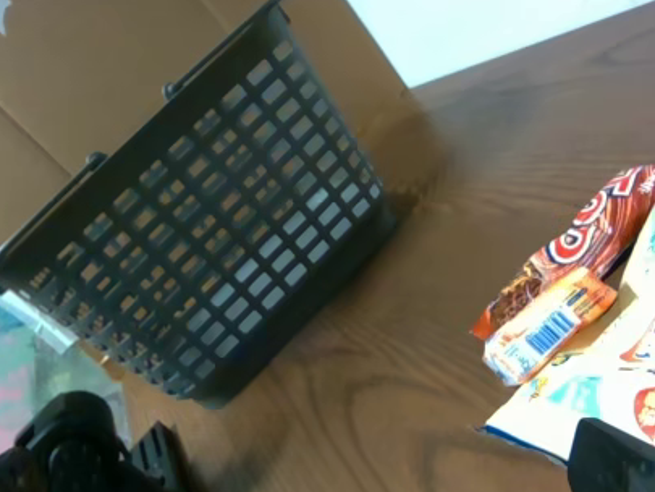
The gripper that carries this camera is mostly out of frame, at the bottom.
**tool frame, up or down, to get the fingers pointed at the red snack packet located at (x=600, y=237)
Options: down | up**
down

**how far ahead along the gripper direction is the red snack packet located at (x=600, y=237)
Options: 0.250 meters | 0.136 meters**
0.250 meters

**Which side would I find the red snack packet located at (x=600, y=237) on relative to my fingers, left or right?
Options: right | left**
right

